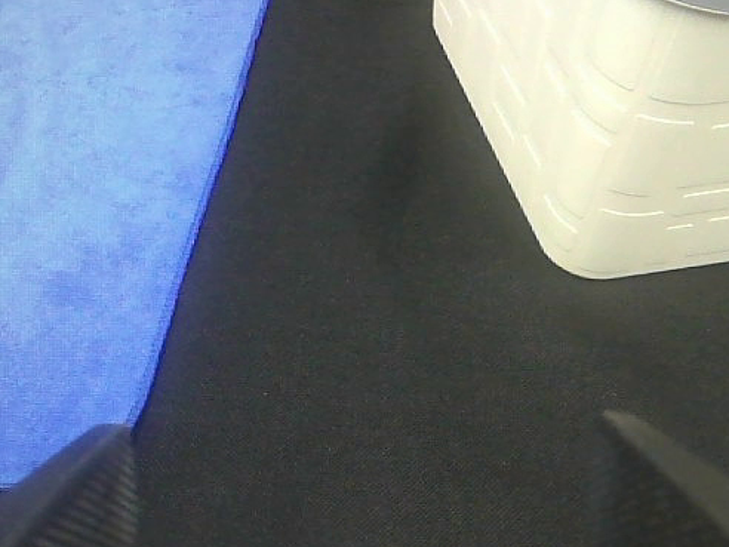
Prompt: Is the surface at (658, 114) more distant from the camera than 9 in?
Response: Yes.

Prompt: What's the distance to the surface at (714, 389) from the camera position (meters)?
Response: 0.385 m.

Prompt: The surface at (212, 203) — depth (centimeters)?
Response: 45.6 cm.

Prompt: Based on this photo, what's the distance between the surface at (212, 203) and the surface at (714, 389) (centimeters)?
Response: 30.0 cm.

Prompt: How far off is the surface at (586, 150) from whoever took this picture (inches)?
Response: 13.9 in.

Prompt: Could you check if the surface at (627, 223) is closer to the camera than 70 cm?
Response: Yes.

